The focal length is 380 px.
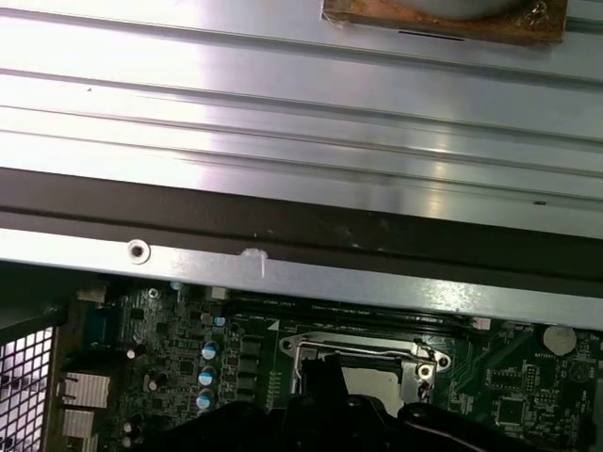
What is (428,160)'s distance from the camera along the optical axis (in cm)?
25.2

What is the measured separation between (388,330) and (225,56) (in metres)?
0.203

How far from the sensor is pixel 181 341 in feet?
0.724

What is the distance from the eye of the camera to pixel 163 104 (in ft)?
0.808

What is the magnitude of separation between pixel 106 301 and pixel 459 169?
0.781ft

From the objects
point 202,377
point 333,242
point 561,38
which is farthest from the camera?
point 561,38

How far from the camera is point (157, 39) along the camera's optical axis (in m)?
0.244

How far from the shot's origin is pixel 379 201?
0.253 metres

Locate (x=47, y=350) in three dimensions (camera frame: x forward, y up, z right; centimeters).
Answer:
(18.0, -5.9, -12.3)

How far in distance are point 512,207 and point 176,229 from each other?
248 millimetres

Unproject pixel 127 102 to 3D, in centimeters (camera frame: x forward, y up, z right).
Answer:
(24.6, 8.5, -11.4)

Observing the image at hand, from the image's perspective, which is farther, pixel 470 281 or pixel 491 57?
pixel 491 57

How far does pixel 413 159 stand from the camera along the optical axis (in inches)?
9.91

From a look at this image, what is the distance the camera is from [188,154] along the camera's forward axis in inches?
9.81

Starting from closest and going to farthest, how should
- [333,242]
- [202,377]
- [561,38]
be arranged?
[333,242]
[202,377]
[561,38]

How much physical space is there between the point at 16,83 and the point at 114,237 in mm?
246

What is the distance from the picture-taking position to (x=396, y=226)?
7.3 cm

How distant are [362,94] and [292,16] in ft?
0.227

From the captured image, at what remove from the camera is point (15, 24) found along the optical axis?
0.242 metres

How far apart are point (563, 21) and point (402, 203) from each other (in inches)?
6.21

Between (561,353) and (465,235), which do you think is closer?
(465,235)

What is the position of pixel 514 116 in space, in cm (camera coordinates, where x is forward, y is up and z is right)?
(24.9, 7.6, 14.5)

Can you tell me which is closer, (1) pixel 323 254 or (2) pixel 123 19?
(1) pixel 323 254
